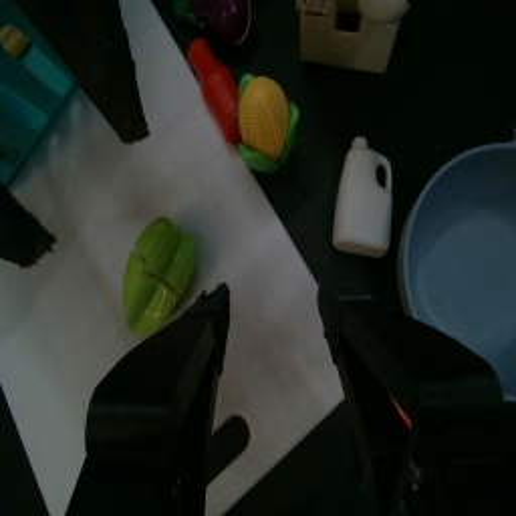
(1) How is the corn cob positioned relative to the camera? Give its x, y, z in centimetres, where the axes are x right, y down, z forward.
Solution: (0.3, -7.6, 21.6)
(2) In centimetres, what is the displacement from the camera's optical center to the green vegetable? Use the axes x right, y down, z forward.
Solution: (-7.4, 0.4, 23.4)
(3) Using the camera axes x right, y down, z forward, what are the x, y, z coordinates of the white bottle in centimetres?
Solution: (8.0, -3.8, 23.4)
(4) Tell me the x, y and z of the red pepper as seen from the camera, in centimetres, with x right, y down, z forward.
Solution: (-3.9, -11.5, 26.2)
